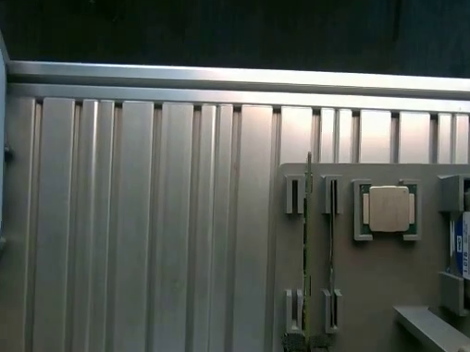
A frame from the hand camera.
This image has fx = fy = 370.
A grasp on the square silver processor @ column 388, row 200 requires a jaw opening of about 3.8 cm.
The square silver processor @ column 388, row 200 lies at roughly 34.4 cm from the camera.
